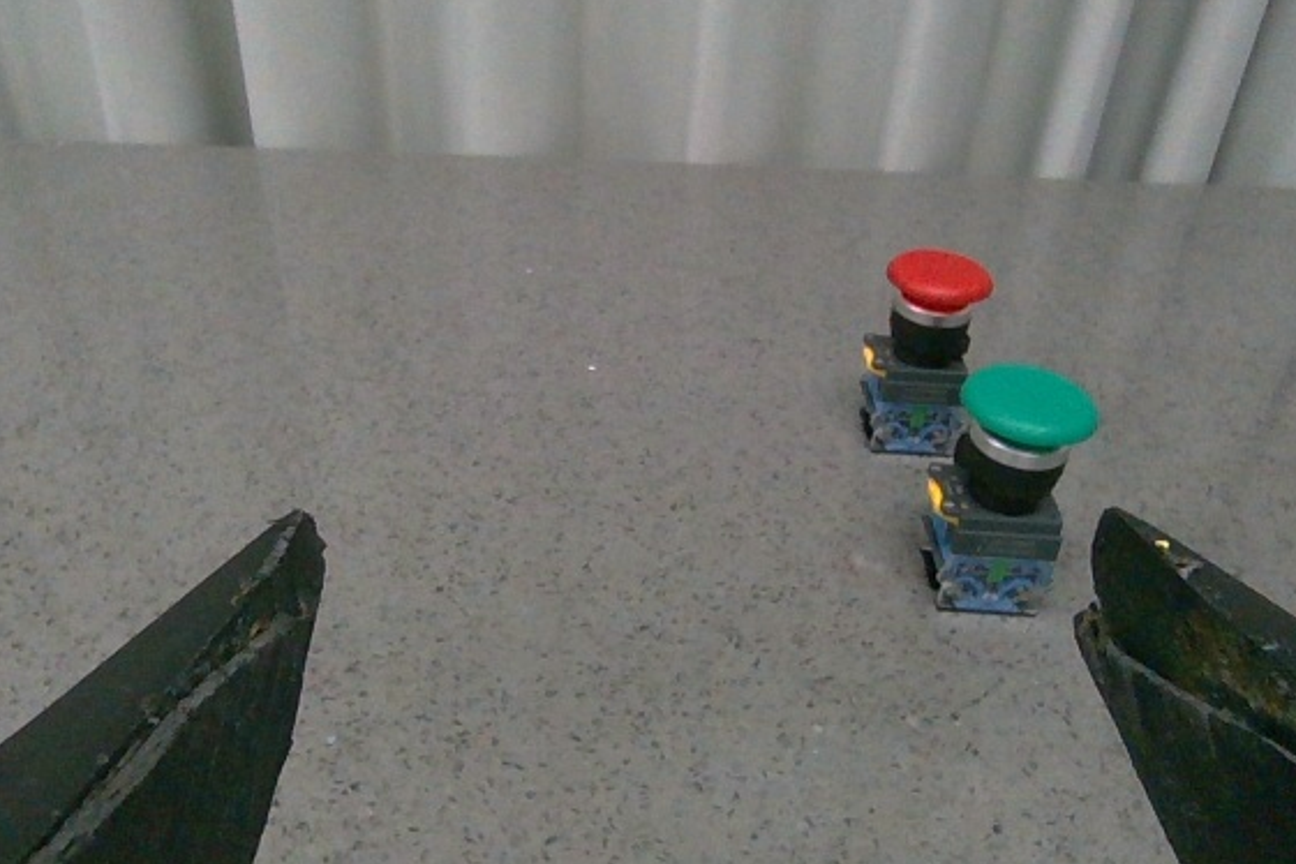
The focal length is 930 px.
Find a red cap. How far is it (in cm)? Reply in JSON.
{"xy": [941, 282], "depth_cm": 33.8}
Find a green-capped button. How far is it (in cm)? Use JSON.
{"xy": [1029, 405], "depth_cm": 26.4}
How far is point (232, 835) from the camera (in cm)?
8.0
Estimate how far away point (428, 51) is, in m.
0.665
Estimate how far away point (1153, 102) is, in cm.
65.9
